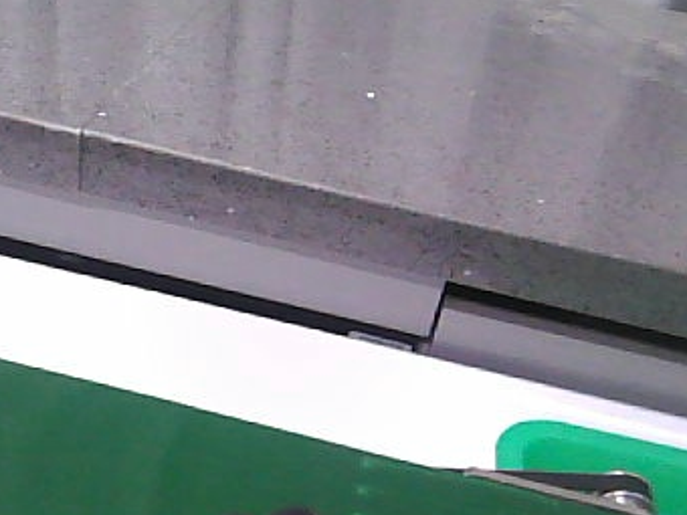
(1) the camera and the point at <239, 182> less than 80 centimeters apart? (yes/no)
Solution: Yes
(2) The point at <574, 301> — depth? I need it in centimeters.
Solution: 57.5 centimeters
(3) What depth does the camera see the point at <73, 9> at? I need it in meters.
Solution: 0.738 meters
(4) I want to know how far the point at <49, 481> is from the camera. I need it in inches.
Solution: 14.0 inches
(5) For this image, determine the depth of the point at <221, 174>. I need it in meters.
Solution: 0.561 meters
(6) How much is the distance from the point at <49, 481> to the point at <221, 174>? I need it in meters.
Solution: 0.246 meters
